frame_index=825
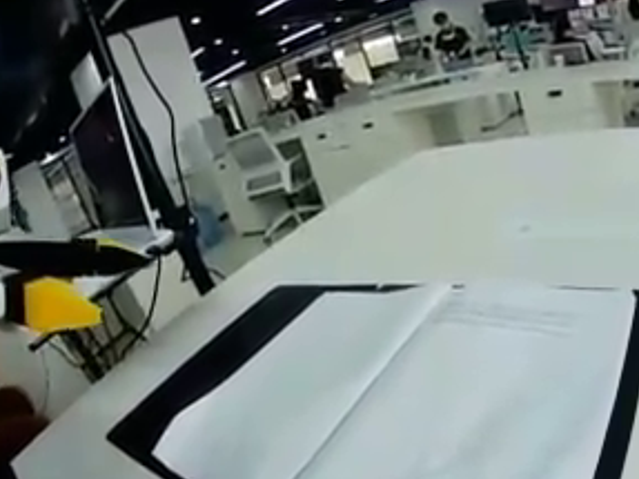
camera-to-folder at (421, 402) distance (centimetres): 32
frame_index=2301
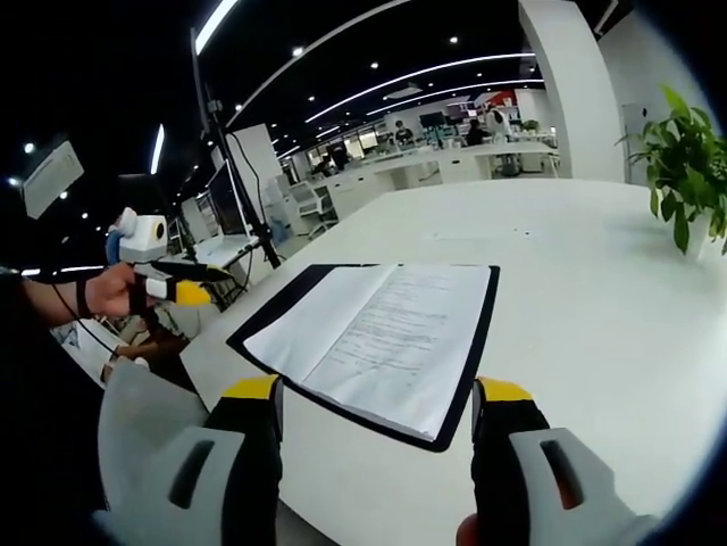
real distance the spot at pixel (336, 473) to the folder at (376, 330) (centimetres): 20
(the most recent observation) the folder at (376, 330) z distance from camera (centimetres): 34
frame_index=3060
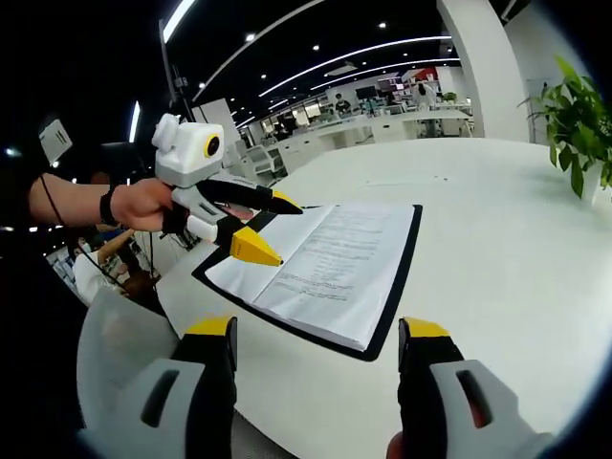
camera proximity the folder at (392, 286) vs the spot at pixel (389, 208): folder at (392, 286)
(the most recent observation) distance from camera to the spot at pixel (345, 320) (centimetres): 21
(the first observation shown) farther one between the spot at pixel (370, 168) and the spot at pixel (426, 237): spot at pixel (370, 168)
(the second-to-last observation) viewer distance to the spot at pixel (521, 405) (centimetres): 7
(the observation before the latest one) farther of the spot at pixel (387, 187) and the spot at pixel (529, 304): spot at pixel (387, 187)
